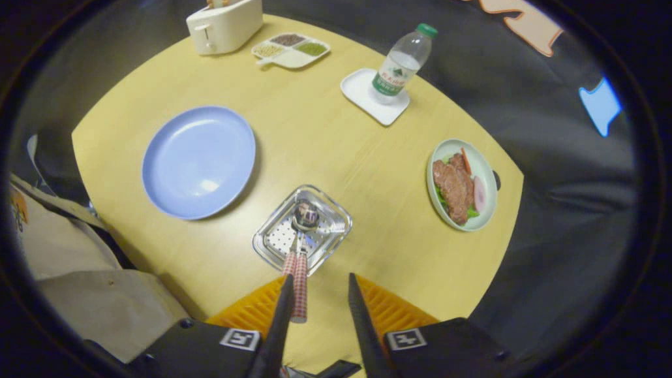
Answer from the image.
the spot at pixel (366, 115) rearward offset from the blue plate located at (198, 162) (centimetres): 8.3
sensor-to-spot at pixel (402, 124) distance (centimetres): 39.9
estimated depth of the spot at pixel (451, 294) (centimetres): 32.9
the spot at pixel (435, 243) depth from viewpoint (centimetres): 34.8
